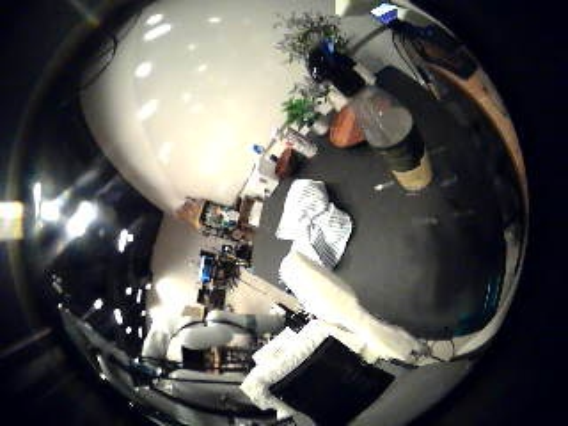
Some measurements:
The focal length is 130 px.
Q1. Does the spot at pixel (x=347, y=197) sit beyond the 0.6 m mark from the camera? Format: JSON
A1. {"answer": false}

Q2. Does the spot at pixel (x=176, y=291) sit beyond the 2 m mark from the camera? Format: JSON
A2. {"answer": true}

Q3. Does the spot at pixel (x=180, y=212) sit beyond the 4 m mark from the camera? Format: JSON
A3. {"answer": false}

